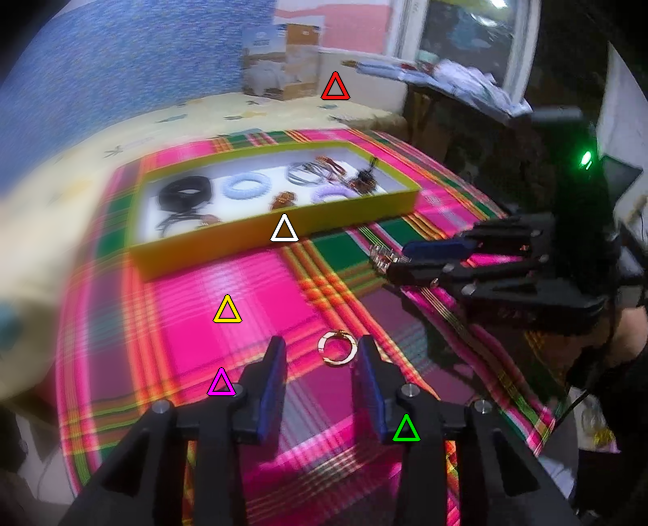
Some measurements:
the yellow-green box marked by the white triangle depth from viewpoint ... 7.5in
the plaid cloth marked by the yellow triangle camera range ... 6.0in
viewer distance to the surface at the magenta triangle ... 4.8in
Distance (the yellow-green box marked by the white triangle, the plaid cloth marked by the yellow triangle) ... 3.0in
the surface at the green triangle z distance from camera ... 2.5in
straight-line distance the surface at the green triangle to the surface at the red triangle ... 67.1in
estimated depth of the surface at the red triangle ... 48.0in
